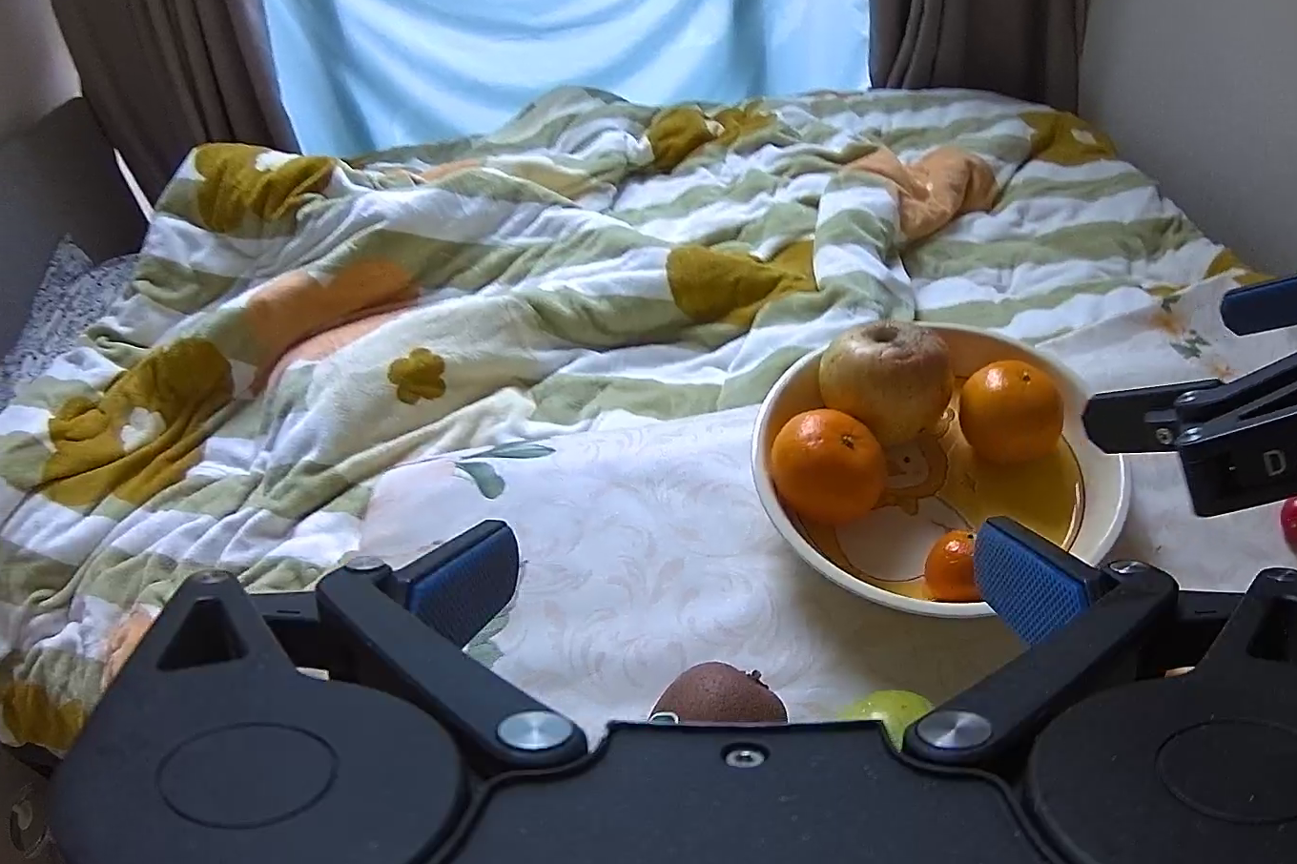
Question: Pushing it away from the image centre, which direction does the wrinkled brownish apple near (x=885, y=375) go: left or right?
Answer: right

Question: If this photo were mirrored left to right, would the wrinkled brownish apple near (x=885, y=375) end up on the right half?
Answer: no

